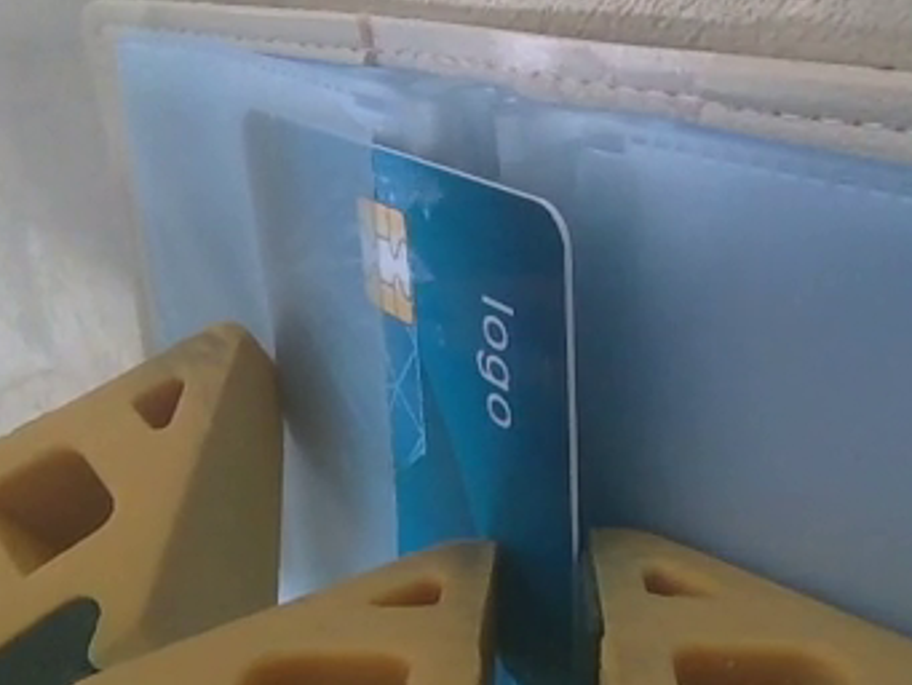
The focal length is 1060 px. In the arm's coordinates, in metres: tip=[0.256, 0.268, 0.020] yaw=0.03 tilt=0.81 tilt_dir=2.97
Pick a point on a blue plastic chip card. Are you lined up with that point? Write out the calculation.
Blue plastic chip card: at (472, 373)
Spot straight below the gripper: (546, 582)
Gap right in the picture ≈ -0.009 m
Gap up in the picture ≈ 0.017 m
Picture right, in the arm's axes = (cos(yaw), sin(yaw)) = (cos(0.03), sin(0.03)) = (1.000, 0.030)
Picture up, in the arm's axes = (-sin(yaw), cos(yaw)) = (-0.030, 1.000)
Move = gap right × picture right + gap up × picture up = -0.009 × (1.000, 0.030) + 0.017 × (-0.030, 1.000) = (-0.010, 0.017) m
New position = tip + move = (0.256, 0.268) + (-0.010, 0.017) = (0.246, 0.285) m
Distance to move = √((-0.010)² + 0.017²) = 0.01972 m
Lined up (within 0.02 m)? 0.01972 < 0.02, so yes
